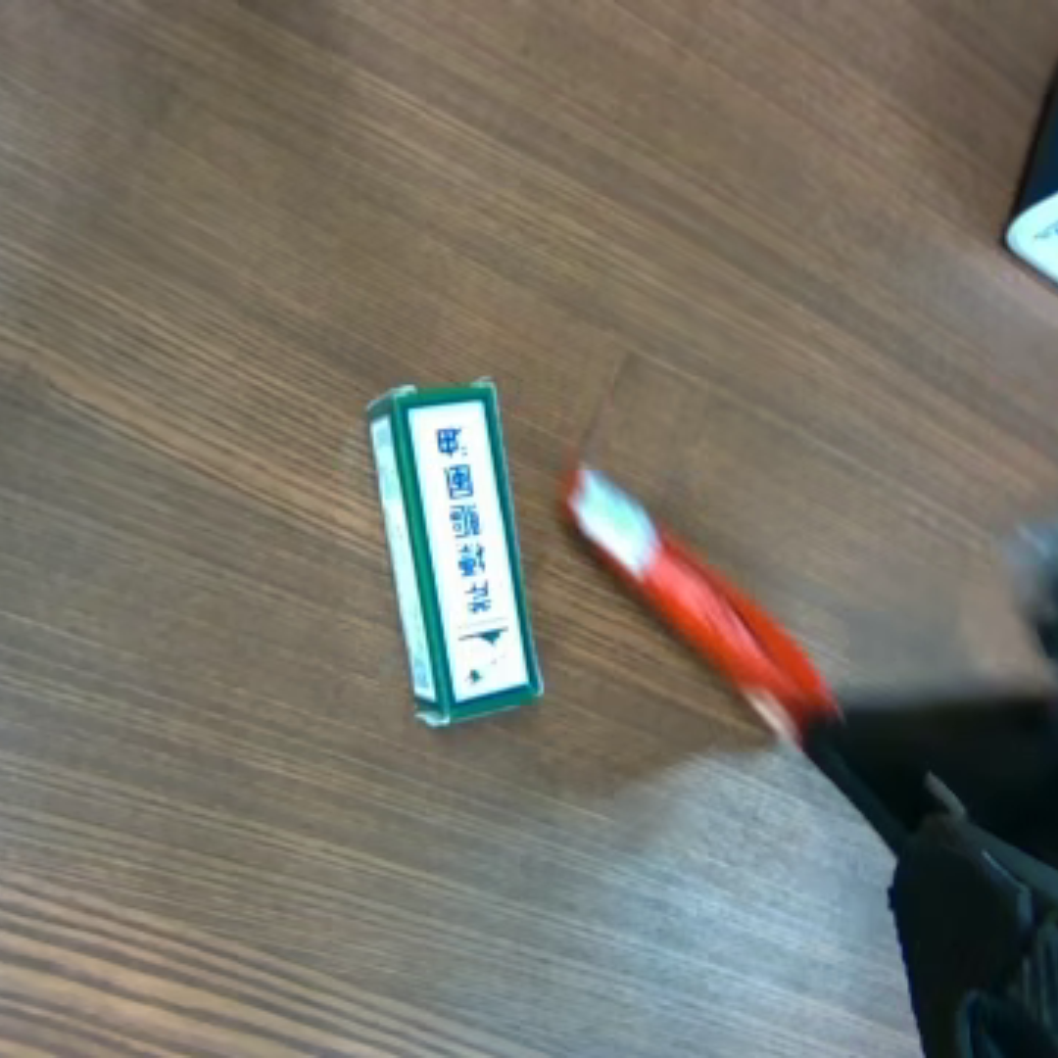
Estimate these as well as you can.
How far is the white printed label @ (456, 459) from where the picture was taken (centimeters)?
27.2 centimeters
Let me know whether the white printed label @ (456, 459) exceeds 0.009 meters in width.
yes
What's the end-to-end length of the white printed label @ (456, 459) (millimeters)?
84 millimeters
